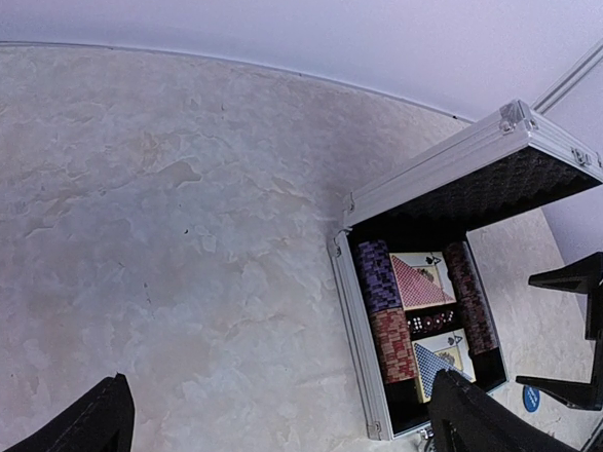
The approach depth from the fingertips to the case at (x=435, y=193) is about 18 cm.
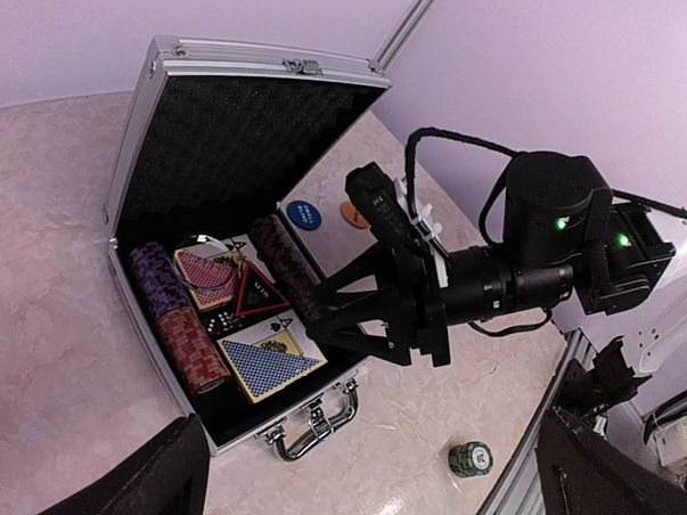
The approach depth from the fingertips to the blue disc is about 43 cm.
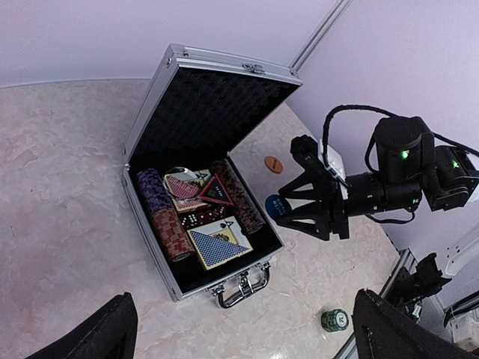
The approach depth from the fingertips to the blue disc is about 26 cm.
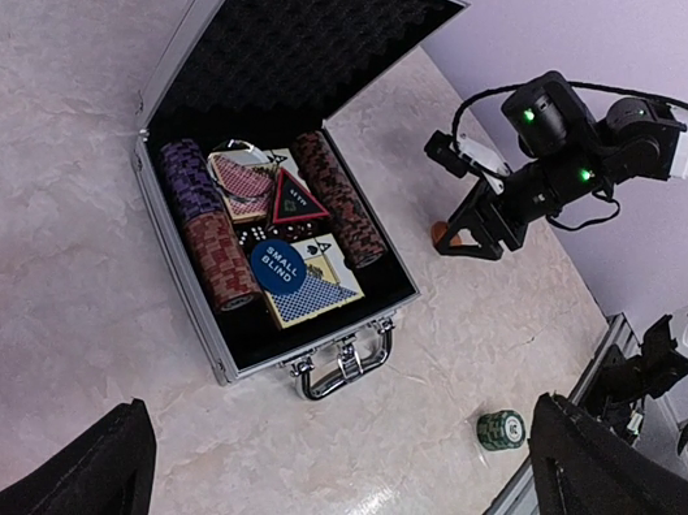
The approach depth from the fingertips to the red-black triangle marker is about 30 cm.
